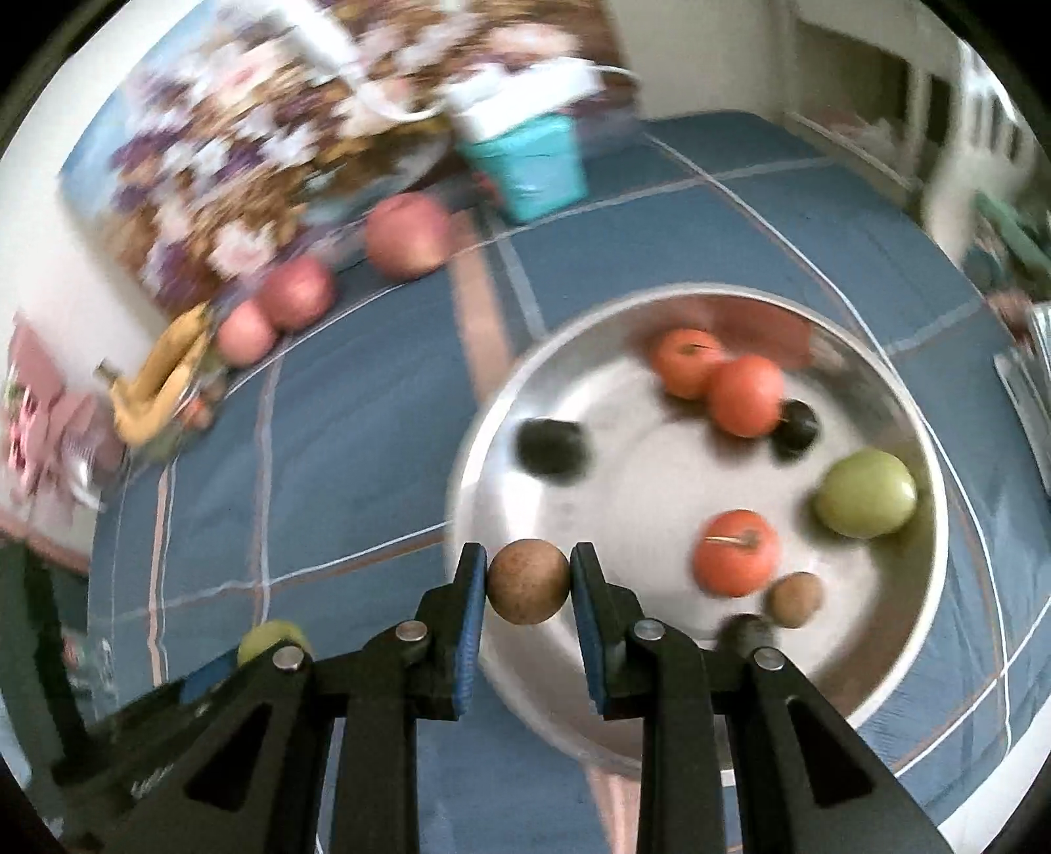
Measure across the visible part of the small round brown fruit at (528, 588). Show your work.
Physical size ≈ 2.4 cm
Edge pixels: (528, 539), (528, 625)
Apparent size = 625 − 539 = 86 px
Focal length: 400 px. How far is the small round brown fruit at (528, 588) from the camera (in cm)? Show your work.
Depth = focal length × physical size ÷ apparent size = 400 × 2.4 ÷ 86 = 11.2 cm
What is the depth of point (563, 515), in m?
0.192
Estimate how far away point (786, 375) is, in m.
0.179
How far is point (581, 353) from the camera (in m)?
0.202
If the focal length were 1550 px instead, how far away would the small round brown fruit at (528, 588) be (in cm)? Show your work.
Depth = focal length × physical size ÷ apparent size = 1550 × 2.4 ÷ 86 = 43.3 cm
